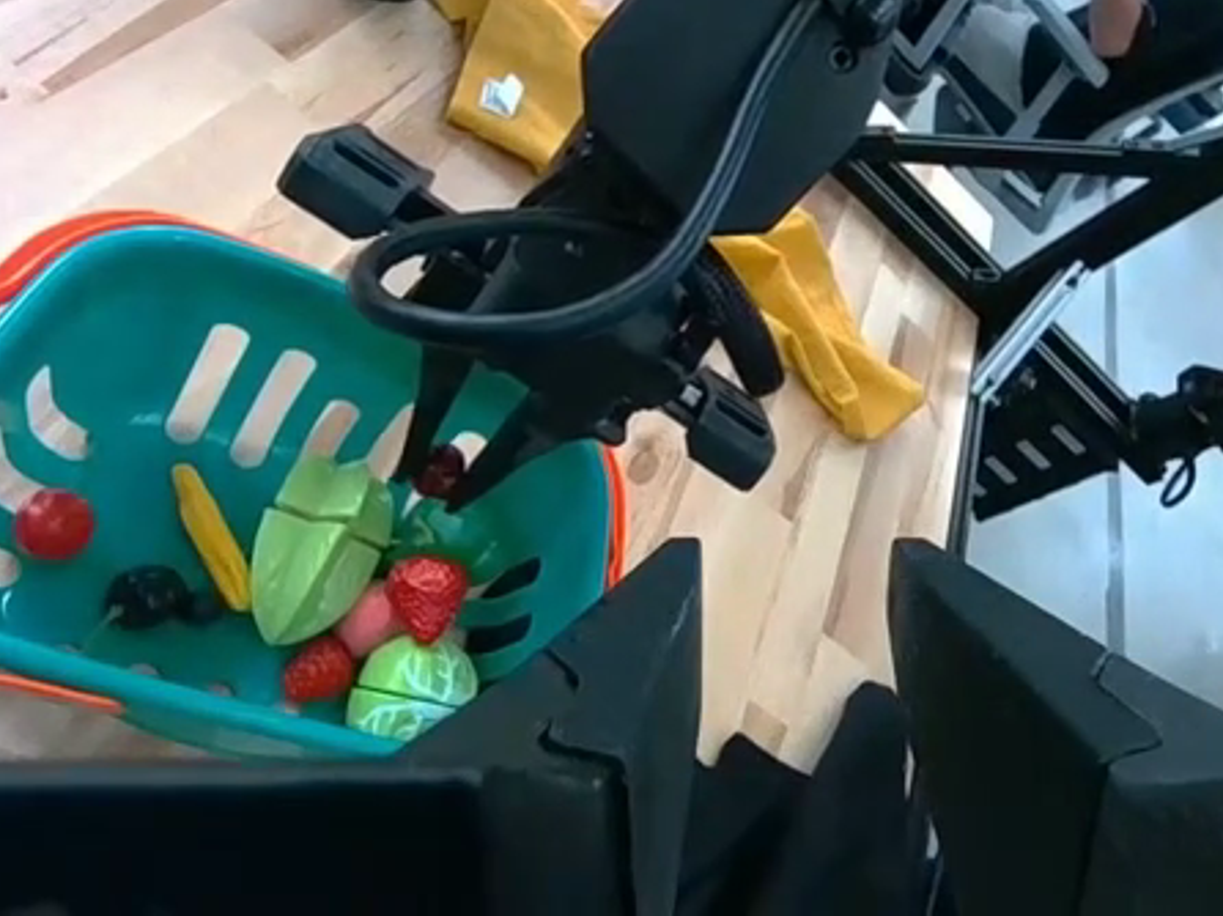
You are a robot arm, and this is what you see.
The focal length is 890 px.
On the image's horizontal axis, does the small red ball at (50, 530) fall left or right of the red strawberry at (429, 582)?
left
Along the camera's axes, how far is it from the red strawberry at (429, 582) to the basket at (100, 393) in each of left/right, up/down and forward/back? Give it in meters.
left by 0.128 / up by 0.076 / back by 0.009
Quick check: is the red strawberry at (429, 582) too wide for fingers that open to 0.07 m?
No.
